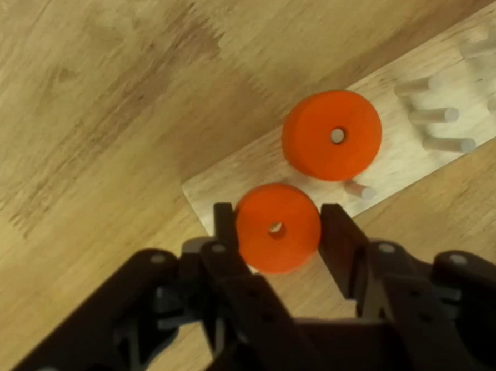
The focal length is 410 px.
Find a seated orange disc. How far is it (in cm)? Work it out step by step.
Location: (317, 137)
Edge pixels: (282, 133), (379, 147)
Apparent size = sqrt((379 - 282)^2 + (147 - 133)^2) = 98 px
True size: about 3.8 cm
Distance = focal length * true size / apparent size = 410 * 3.8 / 98 = 15.9 cm
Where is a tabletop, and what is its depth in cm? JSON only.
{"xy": [56, 137], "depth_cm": 19.3}
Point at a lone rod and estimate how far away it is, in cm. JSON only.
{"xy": [360, 190], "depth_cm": 18.0}
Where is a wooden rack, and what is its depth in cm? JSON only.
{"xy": [395, 162], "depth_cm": 19.3}
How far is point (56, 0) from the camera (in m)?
0.186
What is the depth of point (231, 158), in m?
0.196
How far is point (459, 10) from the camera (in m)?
0.189
